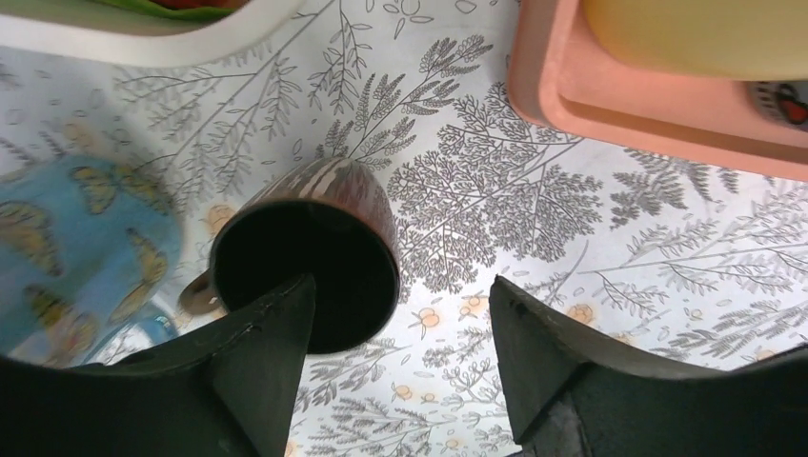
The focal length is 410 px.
<question>How far from the camera would you say the brown cup @ (313, 228) is, in centimeters? Round it. Answer in a sentence.</question>
<answer>Measured from the camera, the brown cup @ (313, 228) is 22 cm away.</answer>
<question>How far off is the butterfly mug @ (90, 232) from whoever took this picture, in centimeters? Round it. Answer in a sentence.</question>
<answer>The estimated depth of the butterfly mug @ (90, 232) from the camera is 17 cm.</answer>
<question>how far left or right do the fingers have to go to be in line with the brown cup @ (313, 228)
Measure in centimeters. Round it. Answer in a sentence.</question>
<answer>Measured left/right from the fingertips, the brown cup @ (313, 228) sits 5 cm to the left.</answer>
<question>side-to-side offset of the butterfly mug @ (90, 232) from fingertips
Measure in centimeters. Round it. Answer in a sentence.</question>
<answer>The left/right gap between the gripper fingers and the butterfly mug @ (90, 232) measures 13 cm to the left.</answer>
